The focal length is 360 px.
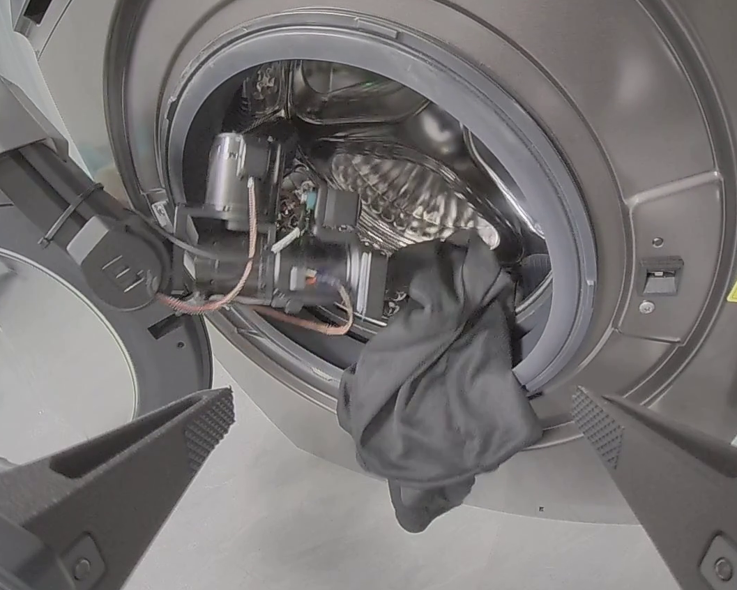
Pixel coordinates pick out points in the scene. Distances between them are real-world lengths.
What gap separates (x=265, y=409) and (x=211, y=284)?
370 millimetres

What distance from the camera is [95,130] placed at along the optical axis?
0.863ft

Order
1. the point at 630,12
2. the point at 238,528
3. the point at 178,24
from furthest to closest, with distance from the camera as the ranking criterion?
1. the point at 238,528
2. the point at 178,24
3. the point at 630,12

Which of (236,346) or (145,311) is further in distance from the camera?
(236,346)

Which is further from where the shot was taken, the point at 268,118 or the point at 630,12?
the point at 268,118

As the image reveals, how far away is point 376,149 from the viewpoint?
19.13 inches

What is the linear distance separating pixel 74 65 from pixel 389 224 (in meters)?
0.460

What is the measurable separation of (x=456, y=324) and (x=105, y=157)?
351 mm

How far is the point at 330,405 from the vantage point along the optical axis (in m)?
0.419

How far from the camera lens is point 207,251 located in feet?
0.760

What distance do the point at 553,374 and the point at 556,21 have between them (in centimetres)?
20.9

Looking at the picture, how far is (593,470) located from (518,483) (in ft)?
0.328

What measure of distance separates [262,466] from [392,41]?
2.371ft

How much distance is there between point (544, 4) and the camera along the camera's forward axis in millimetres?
91

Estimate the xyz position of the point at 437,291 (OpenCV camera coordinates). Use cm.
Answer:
(5.3, -0.2, 27.7)

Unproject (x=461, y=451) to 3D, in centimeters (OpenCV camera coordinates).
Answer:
(6.8, 12.1, 26.8)

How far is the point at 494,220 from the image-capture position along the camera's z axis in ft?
1.589

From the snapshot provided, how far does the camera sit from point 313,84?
1.538 feet

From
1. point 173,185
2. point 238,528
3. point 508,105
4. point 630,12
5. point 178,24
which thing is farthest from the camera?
point 238,528

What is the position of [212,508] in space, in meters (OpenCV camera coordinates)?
(-0.288, 0.408, 0.623)

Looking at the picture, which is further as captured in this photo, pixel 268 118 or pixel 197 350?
pixel 268 118

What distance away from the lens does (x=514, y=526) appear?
18.07 inches

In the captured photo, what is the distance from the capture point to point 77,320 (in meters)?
0.303
